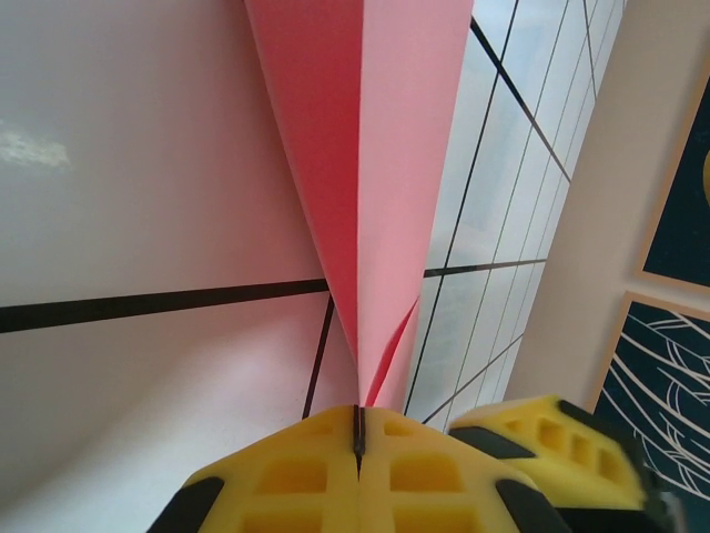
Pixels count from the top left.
The camera's distance to the point at (275,176) is greater than its distance to the point at (139,23) by 3.4 cm.
The distance between the lens and the point at (560,138) is 39.7 cm.
The extra depth of the point at (673,205) over the point at (140,319) is 47.7 cm.
The 3D distance between the point at (577,285) and the point at (673,205) comes to 15.3 cm.
The range from the camera to the point at (577,285) is 60.9 cm.
From the viewpoint of this photo, the point at (626,31) is 57.2 cm away.
